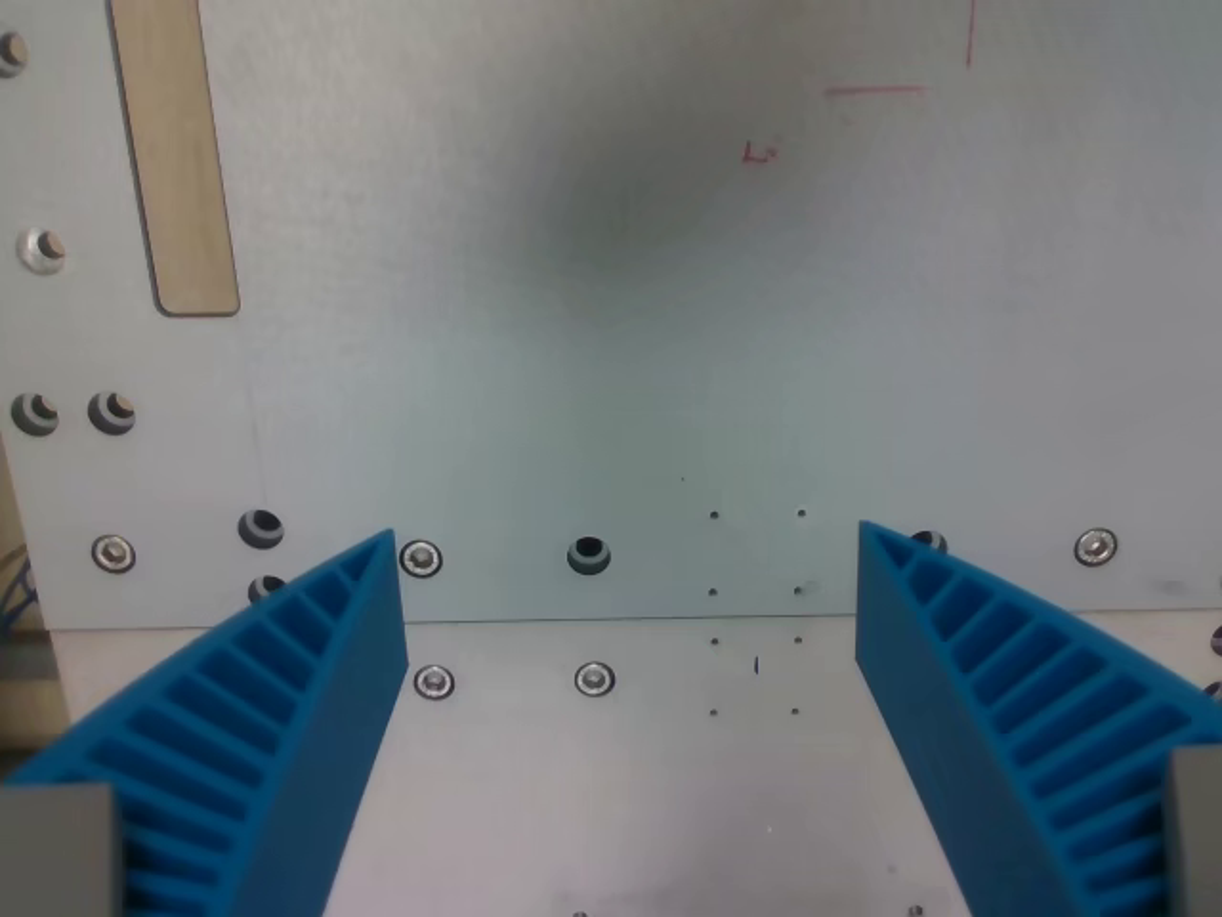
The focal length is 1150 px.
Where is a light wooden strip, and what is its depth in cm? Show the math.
Location: (178, 153)
Endpoints: (134, 163), (219, 151)
Size in pixels = sqrt((219 - 134)^2 + (163 - 151)^2) = 86 px
Real size: about 3.1 cm
Distance = focal length * real size / size in pixels = 1150 * 3.1 / 86 = 41.5 cm
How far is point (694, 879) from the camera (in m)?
0.547
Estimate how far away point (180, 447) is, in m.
0.462
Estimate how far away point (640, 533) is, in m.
0.478
